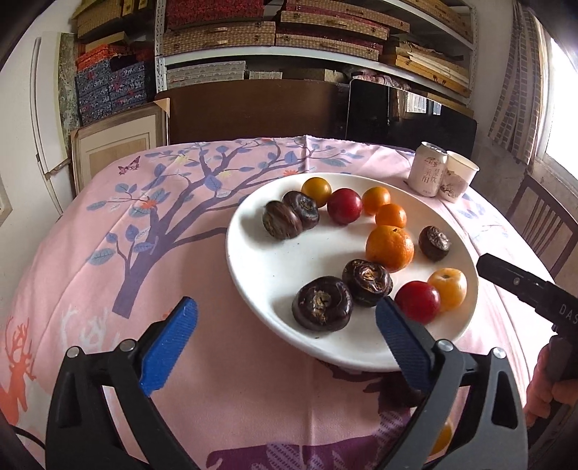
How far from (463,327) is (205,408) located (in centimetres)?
19.5

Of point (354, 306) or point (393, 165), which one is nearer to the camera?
point (354, 306)

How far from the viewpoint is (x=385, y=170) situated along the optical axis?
40.5 cm

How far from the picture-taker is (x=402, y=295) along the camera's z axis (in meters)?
0.145

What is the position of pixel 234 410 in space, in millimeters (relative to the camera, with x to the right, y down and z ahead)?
(-33, 112, 110)

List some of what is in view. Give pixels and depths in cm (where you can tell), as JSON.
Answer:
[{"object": "orange fruit", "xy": [442, 437]}, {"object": "wooden chair", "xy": [542, 224]}, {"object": "white plate", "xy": [260, 260], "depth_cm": 19.8}]

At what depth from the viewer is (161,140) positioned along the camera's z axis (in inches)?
33.55

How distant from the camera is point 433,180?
0.318 m

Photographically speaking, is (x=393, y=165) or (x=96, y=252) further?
(x=393, y=165)

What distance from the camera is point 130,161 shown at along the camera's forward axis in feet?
1.297

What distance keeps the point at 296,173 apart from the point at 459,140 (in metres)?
1.330

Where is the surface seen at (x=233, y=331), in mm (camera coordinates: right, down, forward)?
(-40, 71, 155)

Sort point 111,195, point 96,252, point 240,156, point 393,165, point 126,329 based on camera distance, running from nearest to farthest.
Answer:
point 126,329 → point 96,252 → point 111,195 → point 240,156 → point 393,165

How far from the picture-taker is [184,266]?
197 mm

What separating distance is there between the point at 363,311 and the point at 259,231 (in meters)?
0.124

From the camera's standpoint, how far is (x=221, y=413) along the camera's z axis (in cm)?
10.7

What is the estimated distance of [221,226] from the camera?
0.796 feet

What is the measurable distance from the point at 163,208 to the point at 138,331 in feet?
0.584
